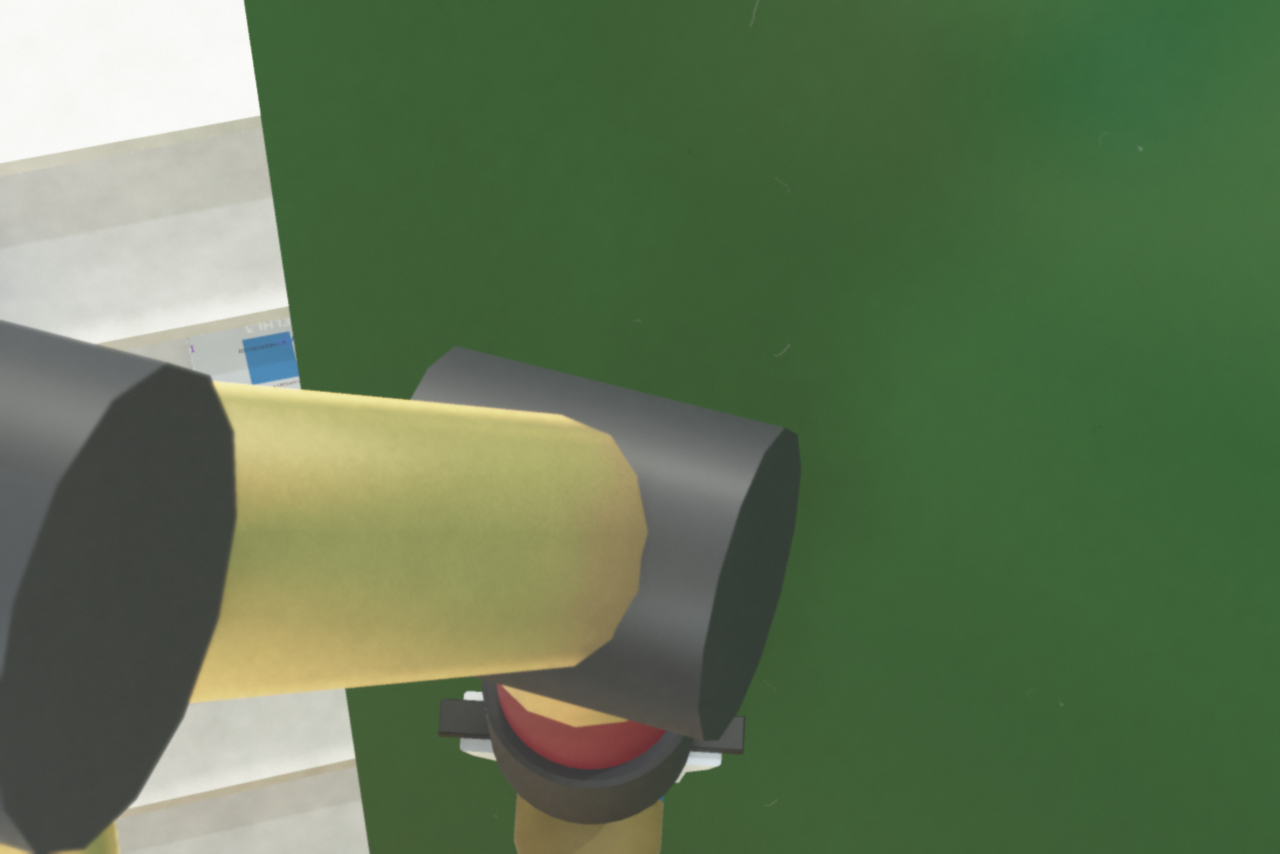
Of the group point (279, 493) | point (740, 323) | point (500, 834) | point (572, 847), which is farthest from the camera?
point (500, 834)

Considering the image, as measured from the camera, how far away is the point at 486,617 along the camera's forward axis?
60.1 centimetres

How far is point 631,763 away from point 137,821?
4.567 ft

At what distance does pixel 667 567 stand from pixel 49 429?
0.261m

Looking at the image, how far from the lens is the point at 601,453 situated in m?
0.666

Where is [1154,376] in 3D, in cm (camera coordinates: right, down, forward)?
(17.3, -1.7, 98.1)

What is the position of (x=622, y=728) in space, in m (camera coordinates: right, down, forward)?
(-0.005, 0.082, 0.789)

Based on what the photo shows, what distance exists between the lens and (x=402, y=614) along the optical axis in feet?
1.851

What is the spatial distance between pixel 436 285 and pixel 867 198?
24.0 cm

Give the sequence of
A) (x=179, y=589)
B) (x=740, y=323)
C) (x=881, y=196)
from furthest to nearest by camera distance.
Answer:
(x=740, y=323)
(x=881, y=196)
(x=179, y=589)

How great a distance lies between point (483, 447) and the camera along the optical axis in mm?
608

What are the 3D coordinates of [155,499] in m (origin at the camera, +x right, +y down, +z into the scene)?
(-0.075, 0.011, 0.449)

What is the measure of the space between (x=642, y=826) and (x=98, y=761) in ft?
1.580

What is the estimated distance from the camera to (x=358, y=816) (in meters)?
2.162

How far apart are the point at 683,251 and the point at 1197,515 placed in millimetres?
212

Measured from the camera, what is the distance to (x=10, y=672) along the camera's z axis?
415 millimetres

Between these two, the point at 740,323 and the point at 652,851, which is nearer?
the point at 652,851

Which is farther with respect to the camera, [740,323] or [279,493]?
[740,323]

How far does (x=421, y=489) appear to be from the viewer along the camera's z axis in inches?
22.40

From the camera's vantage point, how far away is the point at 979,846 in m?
1.220

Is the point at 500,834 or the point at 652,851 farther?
the point at 500,834

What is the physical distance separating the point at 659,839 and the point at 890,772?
1.012 feet

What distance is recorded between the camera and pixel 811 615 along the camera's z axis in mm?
1181
